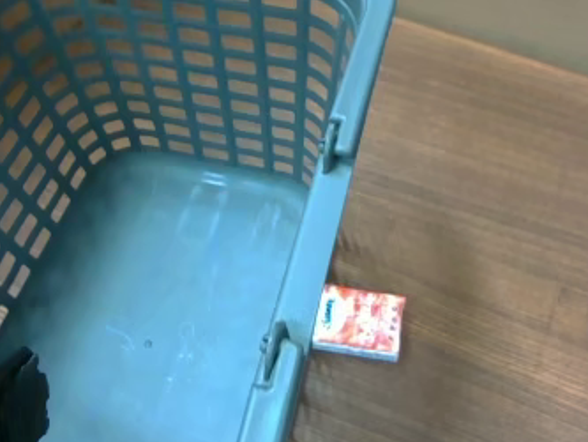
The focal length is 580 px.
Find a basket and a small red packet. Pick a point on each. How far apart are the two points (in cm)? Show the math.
Basket: at (67, 112), depth ~ 49.6 cm
Small red packet: at (357, 331), depth ~ 47.2 cm
Offset across the image ~ 31.1 cm
Depth offset = 49.6 - 47.2 = 2.4 cm
Distance = sqrt(offset across the image**2 + depth offset**2) = sqrt(31.1**2 + 2.4**2) = 31.2 cm
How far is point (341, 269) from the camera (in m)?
0.537
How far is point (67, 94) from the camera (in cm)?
48.4
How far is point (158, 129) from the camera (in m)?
0.534
